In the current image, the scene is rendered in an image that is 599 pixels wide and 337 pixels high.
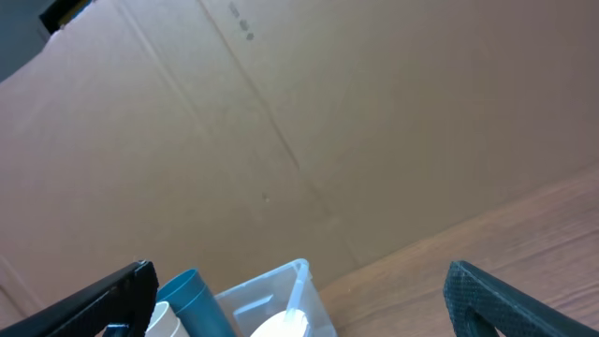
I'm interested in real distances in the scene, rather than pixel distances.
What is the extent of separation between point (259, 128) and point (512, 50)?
49.2cm

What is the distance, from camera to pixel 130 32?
63.3cm

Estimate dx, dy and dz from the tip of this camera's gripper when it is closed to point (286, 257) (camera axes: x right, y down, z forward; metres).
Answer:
(-0.022, 0.172, 0.598)

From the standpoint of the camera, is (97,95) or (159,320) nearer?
(159,320)

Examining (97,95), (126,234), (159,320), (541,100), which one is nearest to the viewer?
(159,320)

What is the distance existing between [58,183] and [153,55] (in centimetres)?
40.9

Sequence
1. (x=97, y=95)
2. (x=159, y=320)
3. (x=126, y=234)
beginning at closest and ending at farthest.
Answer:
(x=159, y=320)
(x=97, y=95)
(x=126, y=234)

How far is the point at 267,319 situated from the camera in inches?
21.52

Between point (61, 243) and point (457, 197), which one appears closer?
point (457, 197)

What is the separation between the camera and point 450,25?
546mm

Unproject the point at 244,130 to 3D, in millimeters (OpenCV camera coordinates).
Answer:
(-110, -78, 643)

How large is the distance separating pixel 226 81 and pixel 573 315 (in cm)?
63.3

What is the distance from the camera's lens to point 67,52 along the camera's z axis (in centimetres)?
66.2

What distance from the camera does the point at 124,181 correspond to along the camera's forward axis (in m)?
0.71

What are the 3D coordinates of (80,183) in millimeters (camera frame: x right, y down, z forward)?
(-526, 38, 731)

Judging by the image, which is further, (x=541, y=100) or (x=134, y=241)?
(x=134, y=241)

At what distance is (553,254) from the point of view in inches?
16.35

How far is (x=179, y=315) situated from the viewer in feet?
1.59

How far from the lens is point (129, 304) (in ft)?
0.27

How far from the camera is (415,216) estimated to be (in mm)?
627

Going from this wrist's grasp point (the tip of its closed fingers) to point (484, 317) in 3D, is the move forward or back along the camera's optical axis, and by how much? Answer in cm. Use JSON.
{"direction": "back", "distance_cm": 1.9}

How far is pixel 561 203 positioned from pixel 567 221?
0.06 metres

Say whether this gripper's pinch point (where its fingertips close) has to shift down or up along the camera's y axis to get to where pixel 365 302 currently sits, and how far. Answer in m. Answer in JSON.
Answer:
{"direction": "down", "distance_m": 0.208}

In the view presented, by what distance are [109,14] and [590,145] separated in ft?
3.19

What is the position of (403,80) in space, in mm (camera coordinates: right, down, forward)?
(204, -165, 577)

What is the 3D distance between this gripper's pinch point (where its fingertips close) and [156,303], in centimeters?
48.0

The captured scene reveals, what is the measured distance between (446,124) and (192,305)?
0.56m
